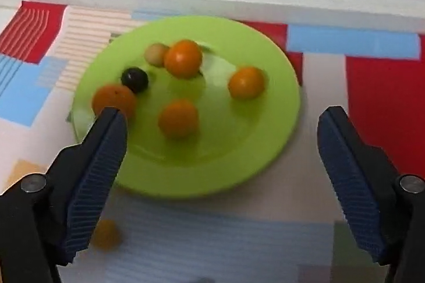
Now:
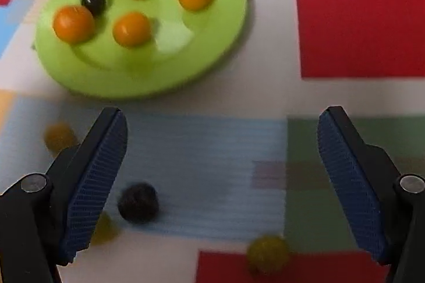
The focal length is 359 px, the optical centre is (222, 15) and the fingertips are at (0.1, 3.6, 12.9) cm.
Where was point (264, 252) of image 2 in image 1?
out of view
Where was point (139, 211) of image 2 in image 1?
out of view
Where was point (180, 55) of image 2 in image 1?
[231, 152]
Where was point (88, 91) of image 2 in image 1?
[133, 185]
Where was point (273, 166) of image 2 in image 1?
[319, 270]
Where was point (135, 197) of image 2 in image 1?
out of view
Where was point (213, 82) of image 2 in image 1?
[263, 182]
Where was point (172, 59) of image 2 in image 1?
[222, 155]
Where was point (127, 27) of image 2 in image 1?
[173, 117]
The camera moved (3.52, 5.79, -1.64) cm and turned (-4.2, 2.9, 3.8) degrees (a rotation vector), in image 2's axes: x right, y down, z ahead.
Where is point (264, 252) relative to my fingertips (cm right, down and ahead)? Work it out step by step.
Match in image 1: out of view, so can't triangulate
Depth by eye ≈ 17.7 cm
Right of the camera ≈ 2.5 cm
Down from the camera ≈ 13.9 cm
Offset = (right, down, depth) - fingertips = (2.5, 13.9, 17.7) - (0.1, 3.6, 12.9) = (2.4, 10.3, 4.8) cm
Would closing now pinch that exact spot? no
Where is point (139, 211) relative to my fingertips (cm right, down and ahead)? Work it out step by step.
Match in image 1: out of view, so can't triangulate
Depth by eye ≈ 20.1 cm
Right of the camera ≈ -5.3 cm
Down from the camera ≈ 12.6 cm
Offset = (right, down, depth) - fingertips = (-5.3, 12.6, 20.1) - (0.1, 3.6, 12.9) = (-5.4, 9.0, 7.2) cm
Would closing now pinch that exact spot? no
